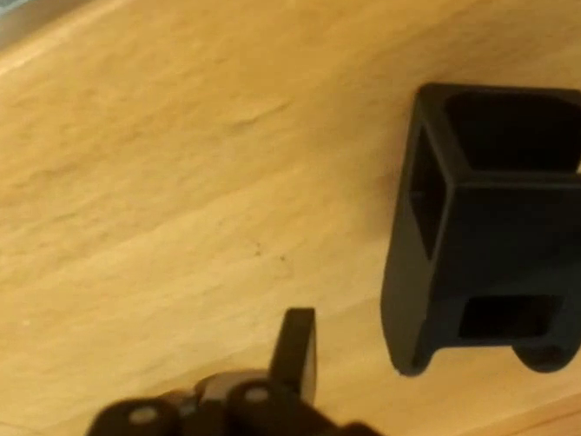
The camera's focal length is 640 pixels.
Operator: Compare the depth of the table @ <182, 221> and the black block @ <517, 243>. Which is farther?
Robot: the table
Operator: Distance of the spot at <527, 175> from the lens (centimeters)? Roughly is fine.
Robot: 13cm
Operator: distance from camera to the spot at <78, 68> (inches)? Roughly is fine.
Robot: 6in
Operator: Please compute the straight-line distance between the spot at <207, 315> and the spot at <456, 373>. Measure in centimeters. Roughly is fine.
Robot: 10cm
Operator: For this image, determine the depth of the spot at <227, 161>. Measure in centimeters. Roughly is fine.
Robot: 17cm
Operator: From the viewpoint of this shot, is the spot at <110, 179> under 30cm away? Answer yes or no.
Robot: yes
